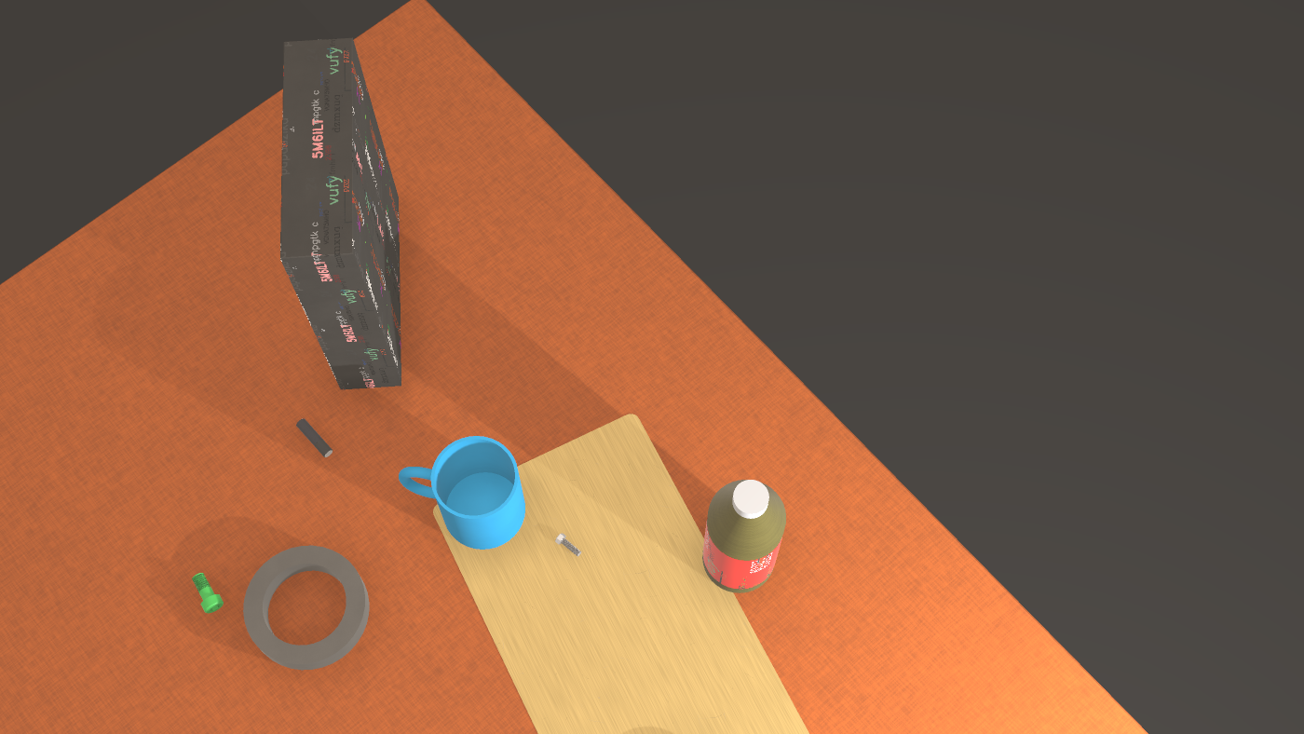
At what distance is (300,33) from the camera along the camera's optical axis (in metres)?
2.729

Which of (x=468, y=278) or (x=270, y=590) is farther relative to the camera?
(x=468, y=278)

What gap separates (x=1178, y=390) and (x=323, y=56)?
1591 mm

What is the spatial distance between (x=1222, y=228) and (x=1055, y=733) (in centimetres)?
139.7

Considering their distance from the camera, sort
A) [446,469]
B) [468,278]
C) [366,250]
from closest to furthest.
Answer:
[366,250] < [446,469] < [468,278]

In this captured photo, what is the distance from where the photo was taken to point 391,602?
58.49 inches

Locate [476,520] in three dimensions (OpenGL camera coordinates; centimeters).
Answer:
(-15.6, -13.6, -142.0)

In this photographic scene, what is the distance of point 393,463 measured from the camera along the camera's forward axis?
1.538 meters

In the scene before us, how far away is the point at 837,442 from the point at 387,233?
0.478 meters

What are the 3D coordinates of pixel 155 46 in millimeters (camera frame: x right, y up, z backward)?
(-842, 544, -2717)

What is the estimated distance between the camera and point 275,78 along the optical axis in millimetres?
2694

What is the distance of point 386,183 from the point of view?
1.551 metres

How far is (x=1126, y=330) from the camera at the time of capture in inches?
99.44

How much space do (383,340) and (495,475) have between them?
0.172m

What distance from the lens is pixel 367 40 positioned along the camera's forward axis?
67.84 inches

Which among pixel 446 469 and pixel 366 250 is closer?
pixel 366 250

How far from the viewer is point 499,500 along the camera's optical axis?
1519 millimetres
